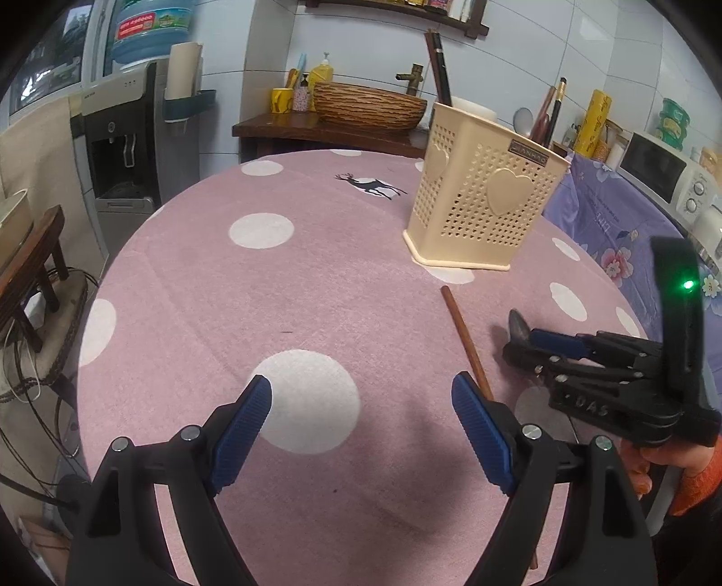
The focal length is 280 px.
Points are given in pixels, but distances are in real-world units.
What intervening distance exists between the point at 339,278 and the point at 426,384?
115 millimetres

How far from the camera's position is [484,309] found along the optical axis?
0.797ft

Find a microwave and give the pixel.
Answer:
(664,180)

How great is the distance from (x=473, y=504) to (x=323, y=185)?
0.400 meters

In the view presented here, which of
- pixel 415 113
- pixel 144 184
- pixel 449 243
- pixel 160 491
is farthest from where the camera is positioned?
pixel 415 113

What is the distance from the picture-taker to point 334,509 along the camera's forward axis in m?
0.113

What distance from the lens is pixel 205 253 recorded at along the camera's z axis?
0.229 metres

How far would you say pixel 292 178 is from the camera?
14.71 inches

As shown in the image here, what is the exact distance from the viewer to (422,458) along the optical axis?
0.464 feet

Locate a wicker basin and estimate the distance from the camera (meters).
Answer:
[366,106], 0.641 meters

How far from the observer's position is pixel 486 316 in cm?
23.7

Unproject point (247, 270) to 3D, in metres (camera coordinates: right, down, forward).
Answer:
(-0.098, -0.028, 0.223)

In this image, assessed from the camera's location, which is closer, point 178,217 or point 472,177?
point 472,177

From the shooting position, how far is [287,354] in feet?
0.576

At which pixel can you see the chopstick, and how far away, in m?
(465, 338), 0.209 m

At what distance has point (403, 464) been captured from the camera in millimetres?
137

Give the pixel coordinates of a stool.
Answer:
[27, 253]

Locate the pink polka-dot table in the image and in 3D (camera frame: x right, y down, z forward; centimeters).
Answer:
[289, 293], at (-5.7, -0.7, 21.3)

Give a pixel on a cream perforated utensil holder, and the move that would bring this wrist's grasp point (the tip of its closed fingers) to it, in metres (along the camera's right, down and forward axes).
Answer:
(483,208), offset (0.114, -0.123, 0.100)

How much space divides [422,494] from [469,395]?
7.7cm

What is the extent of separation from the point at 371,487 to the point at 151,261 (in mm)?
263

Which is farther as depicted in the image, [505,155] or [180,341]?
[505,155]

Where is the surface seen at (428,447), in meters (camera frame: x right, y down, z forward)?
(0.040, 0.087, 0.146)
